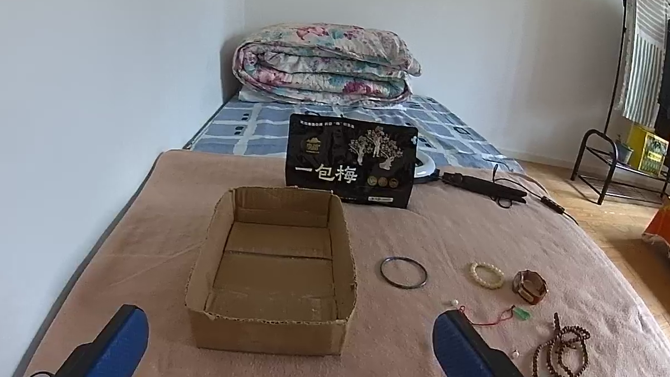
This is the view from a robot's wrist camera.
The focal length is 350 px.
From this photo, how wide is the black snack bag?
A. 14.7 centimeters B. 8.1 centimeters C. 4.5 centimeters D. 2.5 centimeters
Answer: A. 14.7 centimeters
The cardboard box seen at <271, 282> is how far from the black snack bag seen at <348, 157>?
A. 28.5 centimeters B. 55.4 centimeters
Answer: A. 28.5 centimeters
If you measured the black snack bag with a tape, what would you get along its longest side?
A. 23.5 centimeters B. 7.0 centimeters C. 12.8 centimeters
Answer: A. 23.5 centimeters
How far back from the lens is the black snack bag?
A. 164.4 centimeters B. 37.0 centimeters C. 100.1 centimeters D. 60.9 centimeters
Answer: D. 60.9 centimeters
